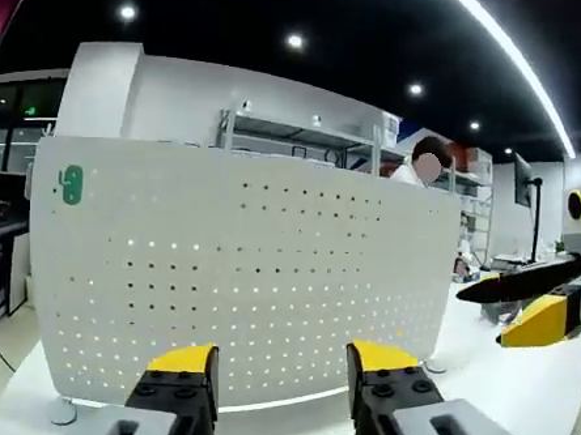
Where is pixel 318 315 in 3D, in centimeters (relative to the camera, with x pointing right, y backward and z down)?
(4.1, -37.6, 13.9)

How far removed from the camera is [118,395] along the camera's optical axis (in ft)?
0.88

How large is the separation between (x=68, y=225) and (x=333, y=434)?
1.435ft

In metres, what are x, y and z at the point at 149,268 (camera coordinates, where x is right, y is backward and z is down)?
(-0.160, -0.283, 0.059)

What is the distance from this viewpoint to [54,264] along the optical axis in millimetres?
234

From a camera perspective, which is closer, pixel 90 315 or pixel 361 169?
pixel 90 315

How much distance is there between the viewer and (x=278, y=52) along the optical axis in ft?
8.85

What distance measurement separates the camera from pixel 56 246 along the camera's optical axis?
0.23 meters

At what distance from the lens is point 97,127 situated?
6.369 ft

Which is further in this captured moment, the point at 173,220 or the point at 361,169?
the point at 361,169

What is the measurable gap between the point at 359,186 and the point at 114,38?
10.577 feet

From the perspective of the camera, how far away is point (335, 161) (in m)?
3.28

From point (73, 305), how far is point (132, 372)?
117mm

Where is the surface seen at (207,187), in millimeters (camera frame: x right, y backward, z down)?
(-94, -304, -34)

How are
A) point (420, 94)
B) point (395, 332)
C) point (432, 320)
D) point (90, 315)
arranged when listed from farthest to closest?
point (420, 94) > point (432, 320) > point (395, 332) > point (90, 315)

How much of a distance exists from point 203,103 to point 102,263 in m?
2.73

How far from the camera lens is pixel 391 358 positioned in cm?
8.4

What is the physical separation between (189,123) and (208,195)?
260.5cm

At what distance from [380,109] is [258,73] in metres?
1.86

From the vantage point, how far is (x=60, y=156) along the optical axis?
0.23 m

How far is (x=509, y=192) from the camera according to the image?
4027 mm

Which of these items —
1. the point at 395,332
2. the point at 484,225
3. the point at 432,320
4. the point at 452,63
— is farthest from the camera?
the point at 484,225
